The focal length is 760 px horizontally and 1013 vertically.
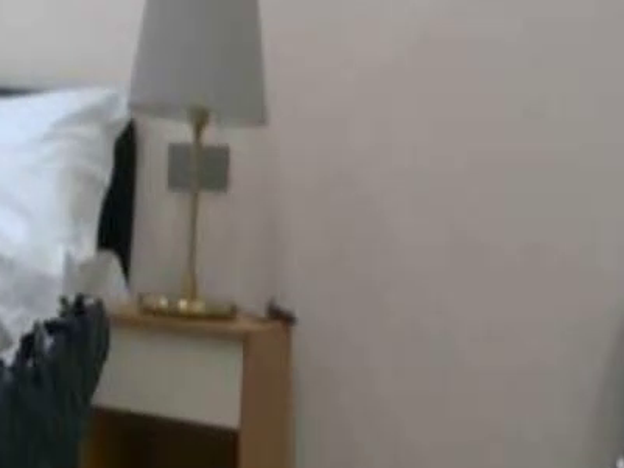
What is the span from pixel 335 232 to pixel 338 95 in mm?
263

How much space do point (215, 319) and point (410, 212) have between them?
54.6 cm

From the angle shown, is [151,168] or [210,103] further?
[151,168]

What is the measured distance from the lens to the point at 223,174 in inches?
81.32

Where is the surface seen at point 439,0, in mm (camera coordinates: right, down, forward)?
(319, -430, 1909)

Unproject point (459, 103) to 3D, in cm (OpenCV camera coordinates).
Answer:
(36.9, -24.0, 189.1)

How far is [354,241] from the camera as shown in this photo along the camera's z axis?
1957mm

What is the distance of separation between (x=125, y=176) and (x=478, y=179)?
94.2cm

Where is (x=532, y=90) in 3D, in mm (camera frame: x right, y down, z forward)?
(537, -258, 1840)

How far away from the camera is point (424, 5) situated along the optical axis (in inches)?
75.61

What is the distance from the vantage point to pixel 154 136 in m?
2.120

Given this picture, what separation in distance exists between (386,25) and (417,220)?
375mm

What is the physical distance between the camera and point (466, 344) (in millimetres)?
1864

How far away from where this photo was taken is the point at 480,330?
1855mm

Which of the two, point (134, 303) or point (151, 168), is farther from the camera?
point (151, 168)

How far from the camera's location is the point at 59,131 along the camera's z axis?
1.964 m

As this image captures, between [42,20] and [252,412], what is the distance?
3.671 feet

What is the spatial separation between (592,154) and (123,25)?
1.266 metres

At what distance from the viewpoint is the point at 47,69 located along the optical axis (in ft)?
7.296

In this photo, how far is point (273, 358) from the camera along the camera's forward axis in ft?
5.775
